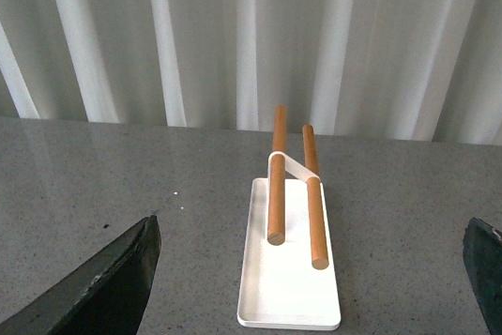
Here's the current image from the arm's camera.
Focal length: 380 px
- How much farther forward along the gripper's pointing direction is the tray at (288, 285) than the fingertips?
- 0.213 m
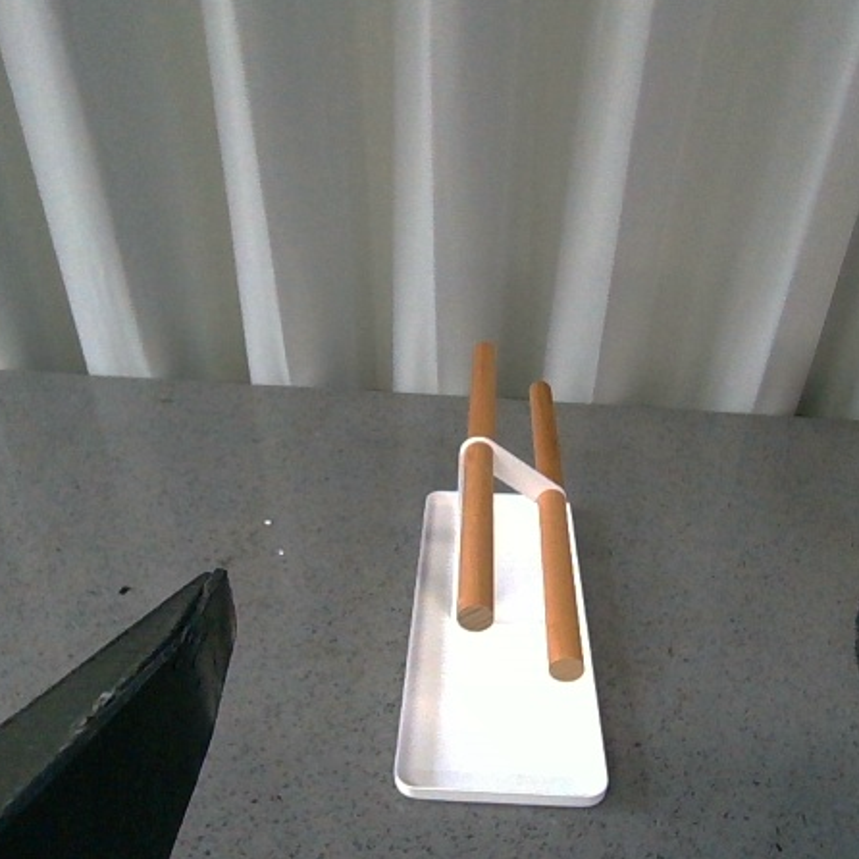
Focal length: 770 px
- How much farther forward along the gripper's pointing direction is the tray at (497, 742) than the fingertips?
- 0.193 m
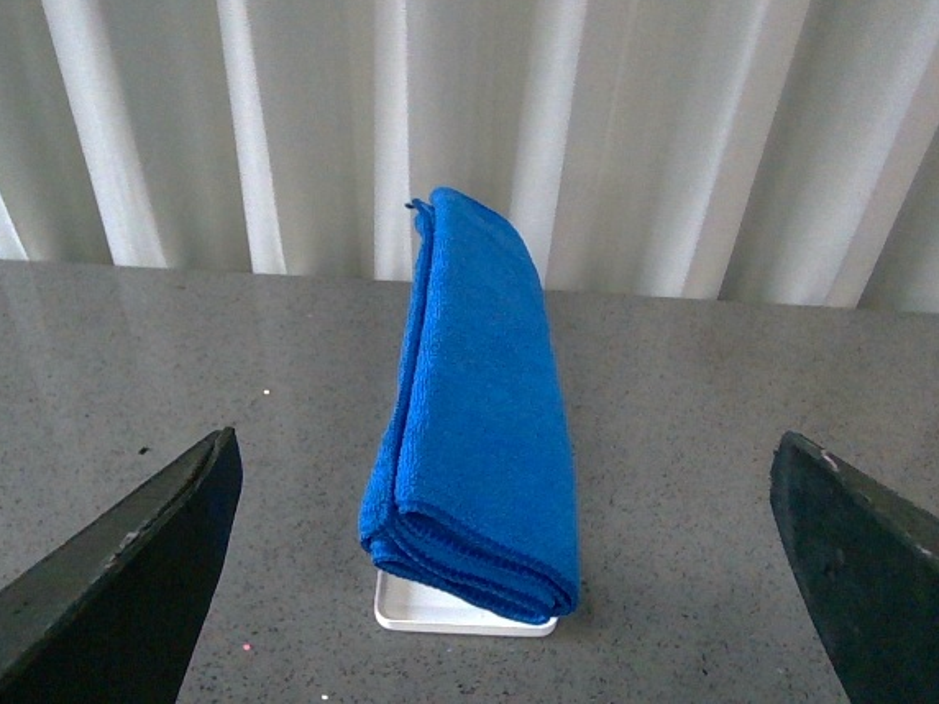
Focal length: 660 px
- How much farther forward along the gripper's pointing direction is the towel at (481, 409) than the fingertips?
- 0.183 m
